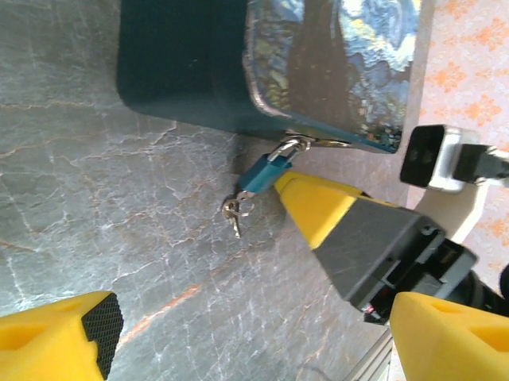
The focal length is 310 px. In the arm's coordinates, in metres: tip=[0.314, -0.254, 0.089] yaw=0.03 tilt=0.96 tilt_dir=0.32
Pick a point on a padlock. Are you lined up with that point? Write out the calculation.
Padlock: pixel (262, 177)
Going straight down, the gripper lands at: (114, 248)
Offset right in the image ≈ 0.084 m
Offset up in the image ≈ 0.021 m
Image right, in the arm's axes = (cos(yaw), sin(yaw)) = (cos(0.03), sin(0.03)) = (1.000, 0.030)
Image up, in the arm's axes = (-sin(yaw), cos(yaw)) = (-0.030, 1.000)
Move = offset right × image right + offset up × image up = 0.084 × (1.000, 0.030) + 0.021 × (-0.030, 1.000) = (0.083, 0.024) m
New position = tip + move = (0.314, -0.254) + (0.083, 0.024) = (0.397, -0.230) m
Length of the move = √(0.083² + 0.024²) = 0.086 m
Lined up (within 0.02 m)? 0.086 ≥ 0.02, so no
